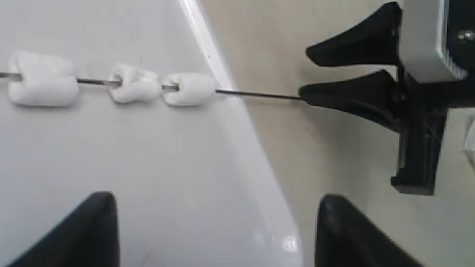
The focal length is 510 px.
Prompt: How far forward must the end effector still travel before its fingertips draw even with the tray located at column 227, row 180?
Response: 0.154 meters

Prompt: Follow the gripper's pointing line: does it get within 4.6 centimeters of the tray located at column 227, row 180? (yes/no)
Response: No

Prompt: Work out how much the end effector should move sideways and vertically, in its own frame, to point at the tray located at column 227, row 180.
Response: 0.005 meters to the right, 0.077 meters down

